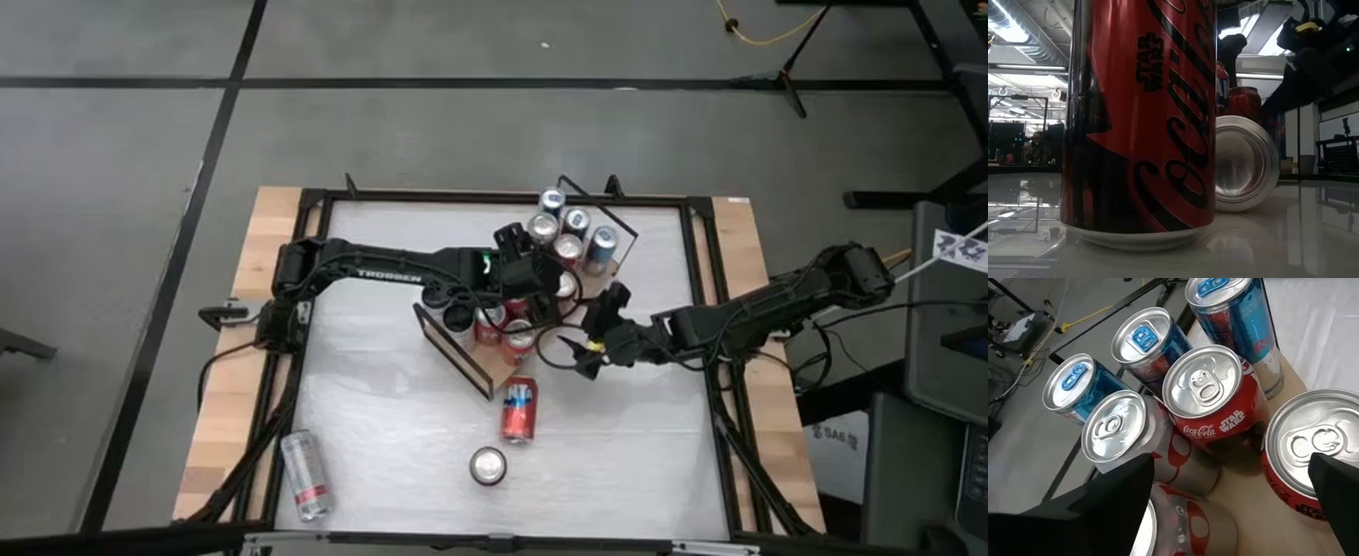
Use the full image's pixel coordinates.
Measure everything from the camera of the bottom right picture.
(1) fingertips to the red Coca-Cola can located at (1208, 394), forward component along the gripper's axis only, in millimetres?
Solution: Looks like 44 mm.
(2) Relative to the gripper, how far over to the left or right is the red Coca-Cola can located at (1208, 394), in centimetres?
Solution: For the red Coca-Cola can located at (1208, 394): 1.0 cm to the left.
